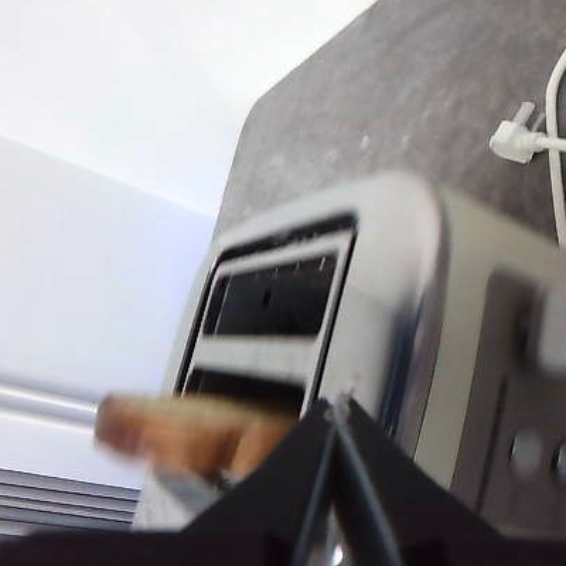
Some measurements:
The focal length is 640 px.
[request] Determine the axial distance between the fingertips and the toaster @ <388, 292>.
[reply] 9.1 cm.
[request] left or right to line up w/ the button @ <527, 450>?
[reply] Right.
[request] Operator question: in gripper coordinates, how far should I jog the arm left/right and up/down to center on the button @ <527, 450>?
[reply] Right 6.3 cm; down 6.2 cm.
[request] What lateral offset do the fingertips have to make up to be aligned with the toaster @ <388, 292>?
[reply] Right 1.4 cm.
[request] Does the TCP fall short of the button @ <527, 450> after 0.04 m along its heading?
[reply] Yep.
